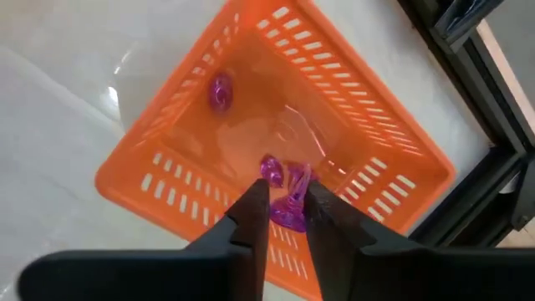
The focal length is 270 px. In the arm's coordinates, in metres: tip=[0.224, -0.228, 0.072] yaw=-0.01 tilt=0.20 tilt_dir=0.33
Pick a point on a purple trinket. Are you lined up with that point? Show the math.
Purple trinket: at (292, 201)
Where the gripper would land: (260, 145)
Offset right in the picture ~ 0.021 m
Offset up in the picture ~ -0.042 m
Picture right, in the arm's axes = (cos(yaw), sin(yaw)) = (cos(-0.01), sin(-0.01)) = (1.000, -0.010)
Picture up, in the arm's axes = (-sin(yaw), cos(yaw)) = (0.010, 1.000)
Move = offset right * picture right + offset up * picture up = 0.021 * (1.000, -0.010) + (-0.042) * (0.010, 1.000) = (0.021, -0.042) m
New position = tip + move = (0.224, -0.228) + (0.021, -0.042) = (0.245, -0.270) m
Length of the move = sqrt(0.021**2 + (-0.042)**2) = 0.047 m
Lined up (within 0.02 m)? 0.047 >= 0.02, so no
